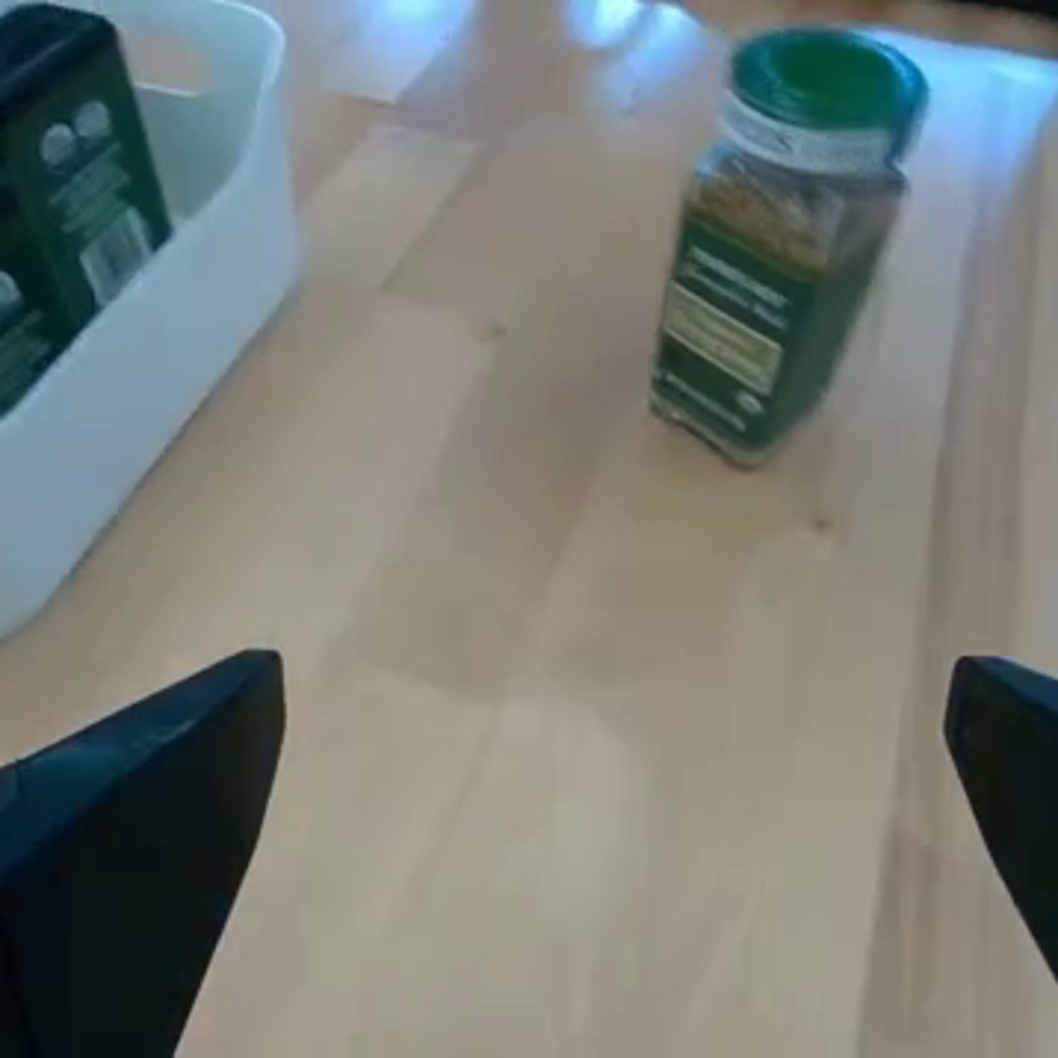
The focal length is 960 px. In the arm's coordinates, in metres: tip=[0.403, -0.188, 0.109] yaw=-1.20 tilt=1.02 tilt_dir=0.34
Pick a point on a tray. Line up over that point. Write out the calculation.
Tray: pixel (25, 468)
Where the gripper would land: (526, 972)
Offset right in the picture ≈ -0.120 m
Offset up in the picture ≈ 0.098 m
Picture right, in the arm's axes = (cos(yaw), sin(yaw)) = (cos(-1.20), sin(-1.20)) = (0.362, -0.932)
Picture up, in the arm's axes = (-sin(yaw), cos(yaw)) = (0.932, 0.362)
Move = offset right · picture right + offset up · picture up = -0.120 · (0.362, -0.932) + 0.098 · (0.932, 0.362) = (0.048, 0.147) m
New position = tip + move = (0.403, -0.188) + (0.048, 0.147) = (0.451, -0.041) m
Length of the move = √(0.048² + 0.147²) = 0.155 m
Lined up before moving (within 0.02 m)? 0.155 ≥ 0.02, so no
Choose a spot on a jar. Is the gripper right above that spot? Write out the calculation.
Jar: pixel (772, 243)
Where the gripper would land: (526, 972)
Offset right in the picture ≈ 0.053 m
Offset up in the picture ≈ 0.140 m
Picture right, in the arm's axes = (cos(yaw), sin(yaw)) = (cos(-1.20), sin(-1.20)) = (0.362, -0.932)
Picture up, in the arm's axes = (-sin(yaw), cos(yaw)) = (0.932, 0.362)
Move = offset right · picture right + offset up · picture up = 0.053 · (0.362, -0.932) + 0.140 · (0.932, 0.362) = (0.150, 0.001) m
New position = tip + move = (0.403, -0.188) + (0.150, 0.001) = (0.553, -0.187) m
Length of the move = √(0.150² + 0.001²) = 0.150 m
Lined up (within 0.02 m)? 0.150 ≥ 0.02, so no
